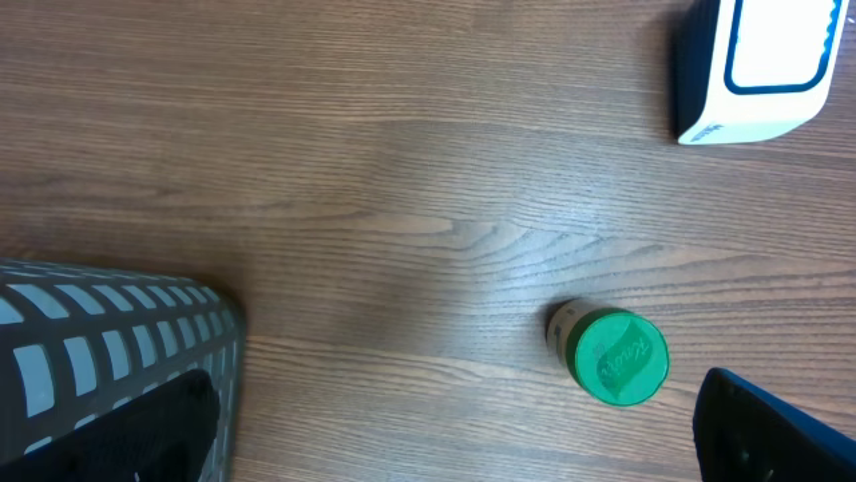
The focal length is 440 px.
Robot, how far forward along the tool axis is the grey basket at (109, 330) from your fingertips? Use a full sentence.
Along the gripper's pointing direction, the grey basket lies ahead of the fingertips by 9.1 cm.
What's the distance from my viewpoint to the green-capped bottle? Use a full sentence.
The green-capped bottle lies at roughly 29.8 cm from the camera.
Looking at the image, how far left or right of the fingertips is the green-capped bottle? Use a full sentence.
Relative to the jaws, the side-to-side position of the green-capped bottle is 12.3 cm right.
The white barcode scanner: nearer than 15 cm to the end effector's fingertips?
Nope.
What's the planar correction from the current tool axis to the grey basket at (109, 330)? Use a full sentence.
To line the gripper up with the grey basket at (109, 330) in its own frame, it should move 14.8 cm left and 5.3 cm down.
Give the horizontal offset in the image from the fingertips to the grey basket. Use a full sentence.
For the fingers to line up with the grey basket, the hand should shift 14.8 cm left.
